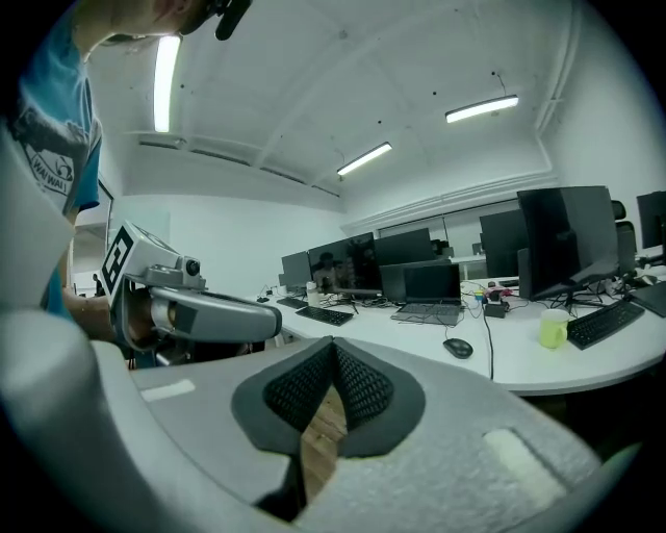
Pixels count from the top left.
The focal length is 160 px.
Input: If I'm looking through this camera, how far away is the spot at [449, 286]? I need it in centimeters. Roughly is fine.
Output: 70 centimeters
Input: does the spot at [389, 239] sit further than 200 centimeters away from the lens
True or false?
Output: false
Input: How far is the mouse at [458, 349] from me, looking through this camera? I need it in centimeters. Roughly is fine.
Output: 35 centimeters
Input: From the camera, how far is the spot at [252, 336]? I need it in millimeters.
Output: 98 millimeters
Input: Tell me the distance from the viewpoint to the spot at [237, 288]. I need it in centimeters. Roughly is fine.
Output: 239 centimeters
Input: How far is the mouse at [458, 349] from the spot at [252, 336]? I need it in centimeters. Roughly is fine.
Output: 53 centimeters
